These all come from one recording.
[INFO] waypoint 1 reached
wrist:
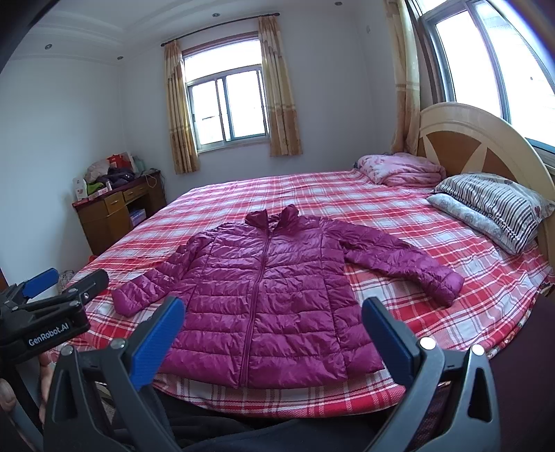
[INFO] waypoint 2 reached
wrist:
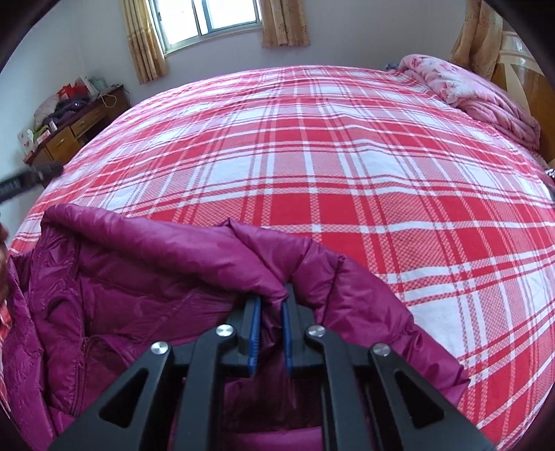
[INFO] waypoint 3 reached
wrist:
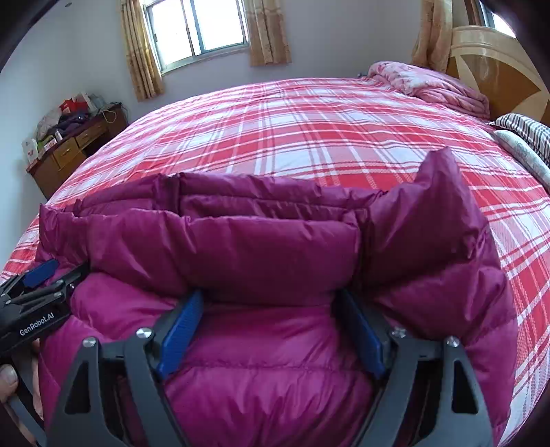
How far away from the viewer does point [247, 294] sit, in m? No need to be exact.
0.11 meters
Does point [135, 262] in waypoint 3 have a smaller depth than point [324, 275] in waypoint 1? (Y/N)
Y
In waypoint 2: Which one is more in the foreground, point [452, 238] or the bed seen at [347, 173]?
point [452, 238]
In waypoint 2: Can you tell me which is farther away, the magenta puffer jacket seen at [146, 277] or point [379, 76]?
point [379, 76]
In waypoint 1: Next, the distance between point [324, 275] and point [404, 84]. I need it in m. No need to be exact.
1.61 meters
